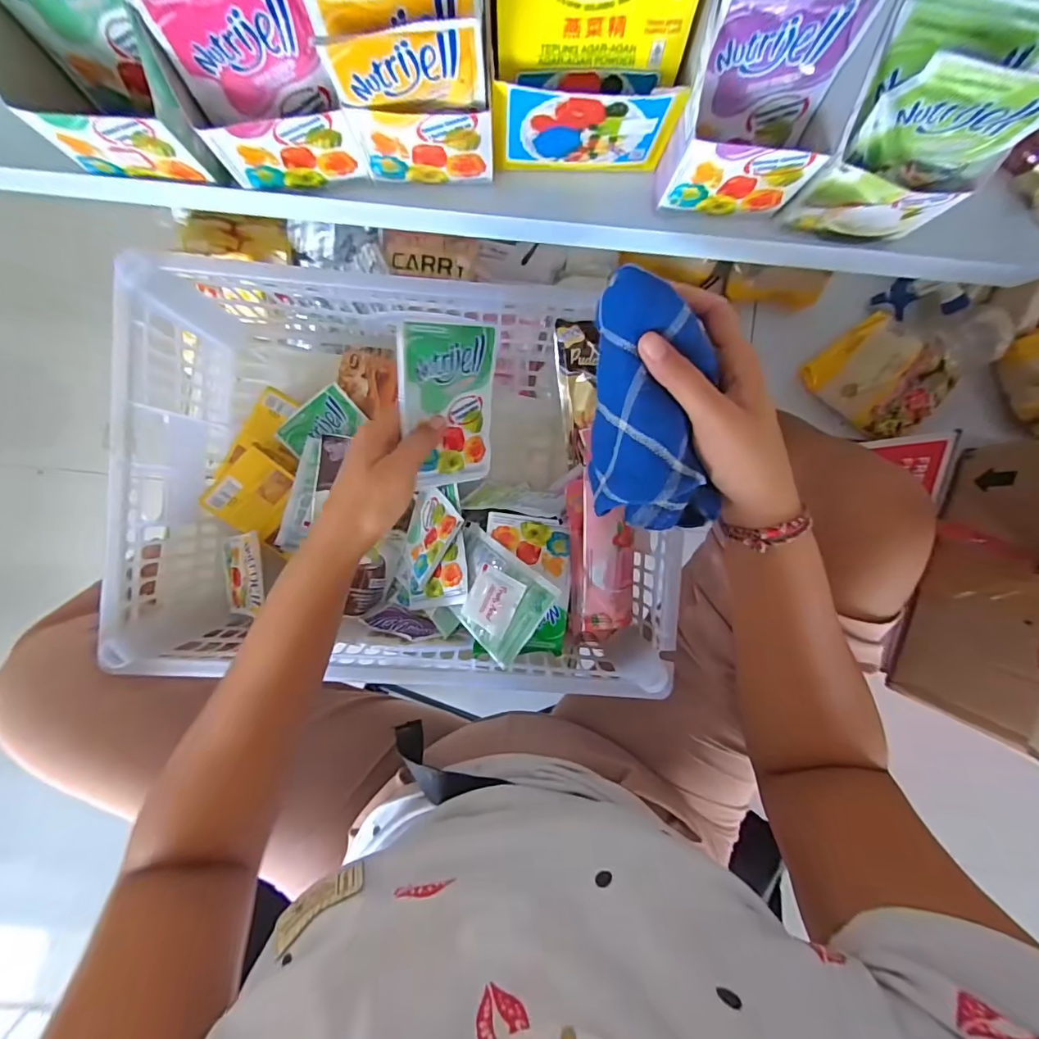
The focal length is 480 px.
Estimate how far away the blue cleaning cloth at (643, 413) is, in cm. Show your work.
Edge pixels: (652, 274), (652, 530)
Physical span ≈ 14.9 cm
Apparent span = 530 − 274 = 256 px
Depth = focal length × physical span / apparent span = 480 × 14.9 / 256 = 27.9 cm
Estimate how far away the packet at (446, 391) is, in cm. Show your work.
Edge pixels: (440, 321), (440, 486)
Physical span ≈ 11.9 cm
Apparent span = 486 − 321 = 165 px
Depth = focal length × physical span / apparent span = 480 × 11.9 / 165 = 34.6 cm
